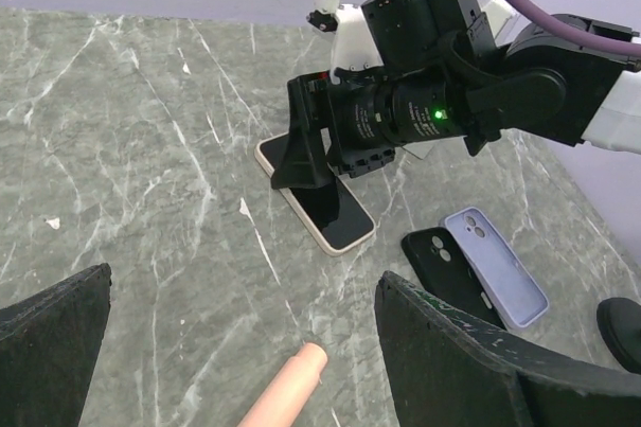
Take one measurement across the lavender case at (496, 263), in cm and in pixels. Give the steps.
Actual span ~ 15.4 cm
Opposite edges: (462, 211), (533, 321)
Apparent span = sqrt((533 - 462)**2 + (321 - 211)**2) = 131 px
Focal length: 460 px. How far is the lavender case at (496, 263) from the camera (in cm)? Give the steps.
Depth = focal length * actual span / apparent span = 460 * 15.4 / 131 = 54.1 cm
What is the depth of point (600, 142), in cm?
28.7
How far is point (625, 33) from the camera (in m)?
0.283
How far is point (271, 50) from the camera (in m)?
0.616
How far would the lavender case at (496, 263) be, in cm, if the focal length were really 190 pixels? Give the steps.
Depth = focal length * actual span / apparent span = 190 * 15.4 / 131 = 22.3 cm
